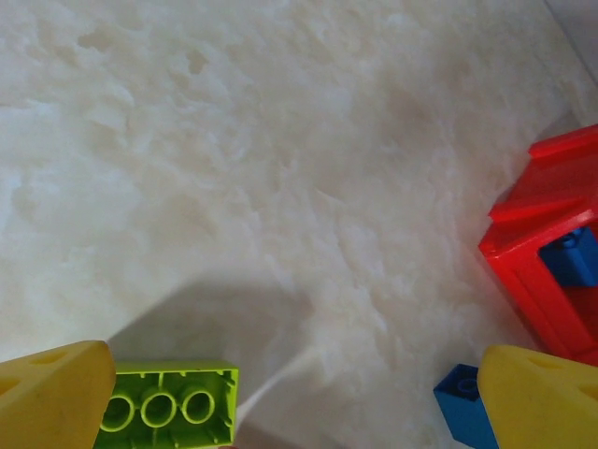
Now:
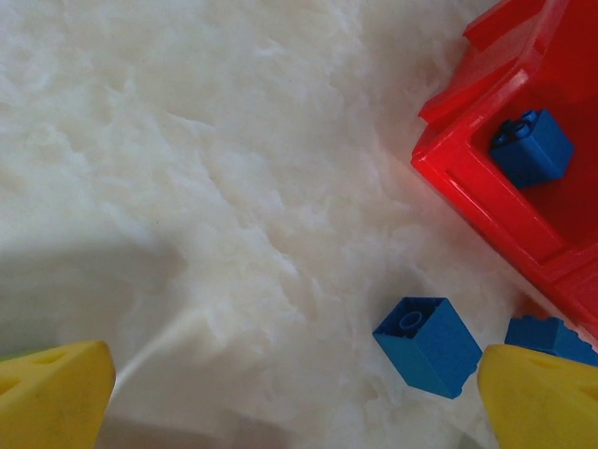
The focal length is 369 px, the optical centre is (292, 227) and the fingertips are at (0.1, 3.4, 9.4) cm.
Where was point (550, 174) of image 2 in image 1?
[586, 281]
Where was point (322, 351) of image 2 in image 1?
[396, 398]
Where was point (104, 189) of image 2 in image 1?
[268, 242]
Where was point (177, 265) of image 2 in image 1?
[308, 310]
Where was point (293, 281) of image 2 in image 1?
[383, 336]
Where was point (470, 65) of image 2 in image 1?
[532, 181]
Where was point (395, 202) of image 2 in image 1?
[462, 283]
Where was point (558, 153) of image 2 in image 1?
[594, 266]
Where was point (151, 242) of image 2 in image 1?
[293, 289]
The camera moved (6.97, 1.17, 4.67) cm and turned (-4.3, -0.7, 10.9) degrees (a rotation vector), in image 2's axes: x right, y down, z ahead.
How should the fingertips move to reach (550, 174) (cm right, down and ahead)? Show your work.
Same point in image 1: (586, 281)
Lens distortion: small
Corrected for the turn = (586, 281) rotated by (4.3, 0.7, -10.9) degrees = (595, 196)
Disparity in x = 595 - 550 = 45 px
Pixels from centre = 595 - 292 = 303 px
Depth = (focal length * move right - pixels from centre * move ahead) / disparity = (369 * 6.97 - 303 * 4.67) / 45 = (2571.93 - 1415.01) / 45 = 1156.92 / 45 = 25.7 cm
Right of the camera: about 18.3 cm
Down from the camera: about -3.7 cm
From the fingertips = (right, down, depth) - fingertips = (18.3, -3.7, 25.7) - (0.1, 3.4, 9.4) = (18.2, -7.1, 16.3) cm
Between the fingers? no
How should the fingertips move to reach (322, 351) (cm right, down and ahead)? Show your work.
Same point in image 1: (396, 398)
Lens distortion: small
Corrected for the turn = (396, 398) rotated by (4.3, 0.7, -10.9) degrees = (425, 344)
Disparity in x = 425 - 322 = 103 px
Pixels from centre = 425 - 292 = 133 px
Depth = (focal length * move right - pixels from centre * move ahead) / disparity = (369 * 6.97 - 133 * 4.67) / 103 = (2571.93 - 621.11) / 103 = 1950.82 / 103 = 18.9 cm
Right of the camera = (x - centre x) * depth / focal length = (322 - 292) * 18.9 / 369 = 1.5 cm
Down from the camera = (y - centre y) * depth / focal length = (351 - 227) * 18.9 / 369 = 6.4 cm
From the fingertips = (right, down, depth) - fingertips = (1.5, 6.4, 18.9) - (0.1, 3.4, 9.4) = (1.4, 3.0, 9.5) cm
Between the fingers? no
